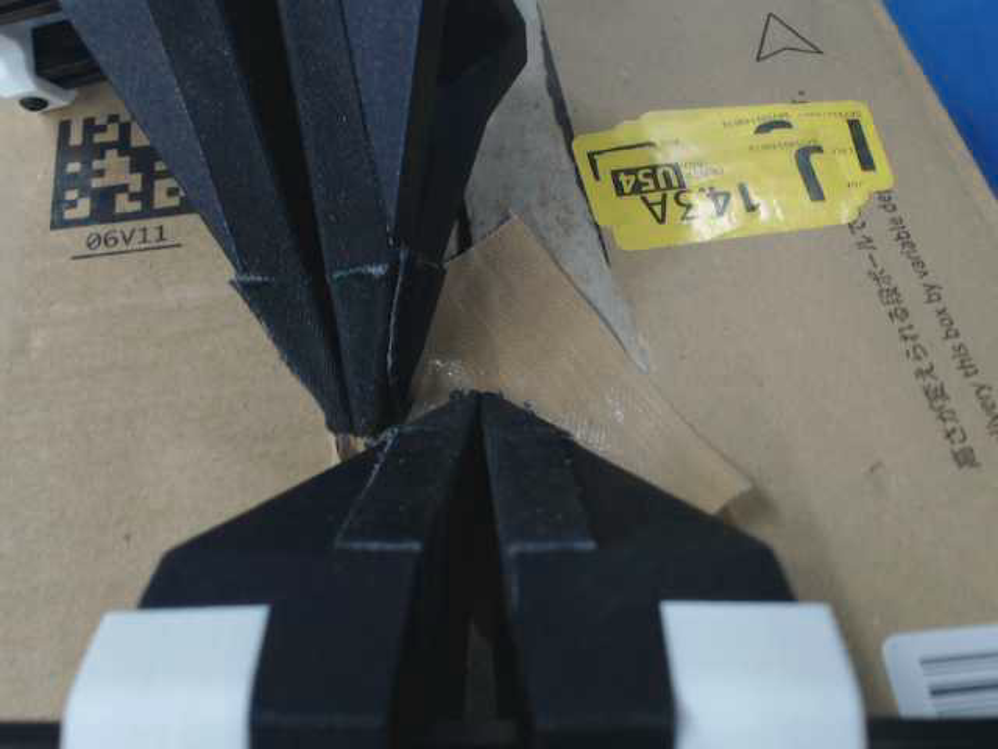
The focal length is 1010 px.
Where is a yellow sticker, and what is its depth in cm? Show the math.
Position in the image: (694, 175)
Endpoints: (587, 188), (884, 152)
Apparent size = sqrt((884 - 587)^2 + (188 - 152)^2) = 299 px
True size ≈ 5.9 cm
Distance from the camera = focal length * true size / apparent size = 1010 * 5.9 / 299 = 19.9 cm
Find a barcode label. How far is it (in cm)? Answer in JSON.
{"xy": [944, 671], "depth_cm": 14.5}
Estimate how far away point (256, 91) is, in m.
0.131
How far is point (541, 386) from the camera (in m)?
0.171
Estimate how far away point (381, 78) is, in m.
0.124
